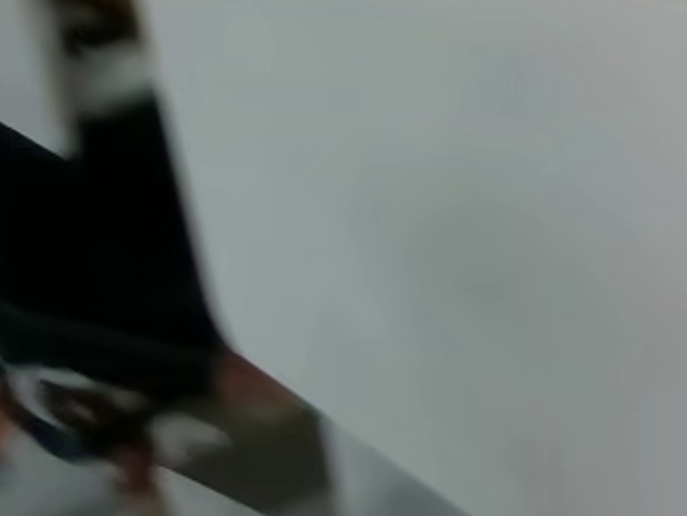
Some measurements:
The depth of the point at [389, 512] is 1.230 meters.
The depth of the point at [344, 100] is 0.601 meters.
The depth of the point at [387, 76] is 0.569 meters.
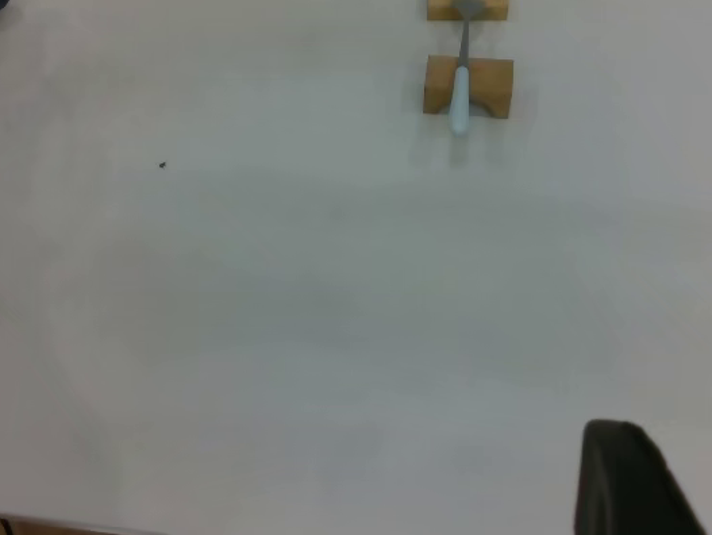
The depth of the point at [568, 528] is 0.453 meters.
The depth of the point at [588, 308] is 0.516 meters.
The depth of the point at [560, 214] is 0.550 meters.
